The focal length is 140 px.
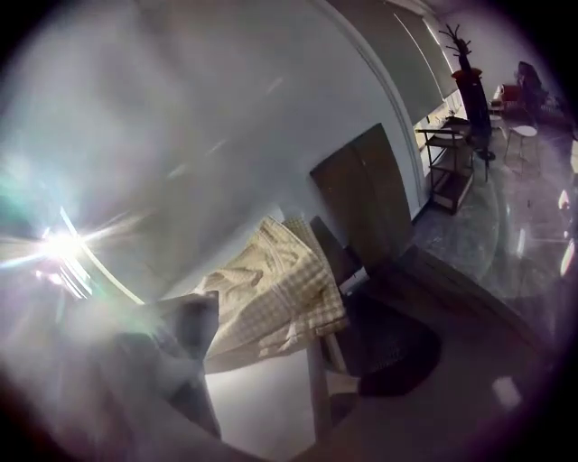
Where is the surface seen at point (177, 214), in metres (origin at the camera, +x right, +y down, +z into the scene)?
(-0.538, -0.069, 0.551)

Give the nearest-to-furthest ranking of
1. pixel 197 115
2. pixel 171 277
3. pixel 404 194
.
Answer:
pixel 197 115, pixel 171 277, pixel 404 194

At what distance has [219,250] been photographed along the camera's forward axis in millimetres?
480

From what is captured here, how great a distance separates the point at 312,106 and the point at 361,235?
0.787 meters

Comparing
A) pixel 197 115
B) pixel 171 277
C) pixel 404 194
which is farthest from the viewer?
pixel 404 194

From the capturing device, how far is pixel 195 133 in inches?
17.70

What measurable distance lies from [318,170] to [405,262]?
0.952 m

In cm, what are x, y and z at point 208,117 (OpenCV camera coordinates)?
(-34.6, -47.6, 43.8)

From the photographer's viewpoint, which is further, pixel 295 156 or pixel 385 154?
pixel 385 154

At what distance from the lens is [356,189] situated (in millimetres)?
710

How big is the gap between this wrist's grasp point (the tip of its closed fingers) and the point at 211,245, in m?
0.667

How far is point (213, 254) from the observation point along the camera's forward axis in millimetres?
483

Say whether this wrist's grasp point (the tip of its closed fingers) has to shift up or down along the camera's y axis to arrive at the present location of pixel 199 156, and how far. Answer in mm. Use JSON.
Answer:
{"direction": "up", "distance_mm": 367}

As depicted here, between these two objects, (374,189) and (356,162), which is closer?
(356,162)

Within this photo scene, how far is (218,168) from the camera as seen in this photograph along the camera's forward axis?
0.531 m

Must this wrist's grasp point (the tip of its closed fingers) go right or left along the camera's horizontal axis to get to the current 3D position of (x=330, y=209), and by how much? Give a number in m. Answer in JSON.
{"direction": "right", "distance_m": 0.234}

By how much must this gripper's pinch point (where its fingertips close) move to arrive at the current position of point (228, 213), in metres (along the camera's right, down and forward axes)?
(-0.280, -0.124, 0.504)

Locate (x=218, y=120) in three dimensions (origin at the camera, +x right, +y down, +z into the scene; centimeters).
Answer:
(-30.3, -46.3, 45.4)

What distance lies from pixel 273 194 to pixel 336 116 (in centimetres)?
52.1

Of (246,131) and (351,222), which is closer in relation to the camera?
(246,131)

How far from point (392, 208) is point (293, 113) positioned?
87.3 centimetres

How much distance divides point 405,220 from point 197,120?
1475 mm

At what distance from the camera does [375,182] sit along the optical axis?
727mm

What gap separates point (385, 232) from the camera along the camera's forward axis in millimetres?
879

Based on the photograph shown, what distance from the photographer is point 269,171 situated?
590 mm

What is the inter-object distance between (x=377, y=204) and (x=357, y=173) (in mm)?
265

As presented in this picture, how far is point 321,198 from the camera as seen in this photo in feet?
2.262
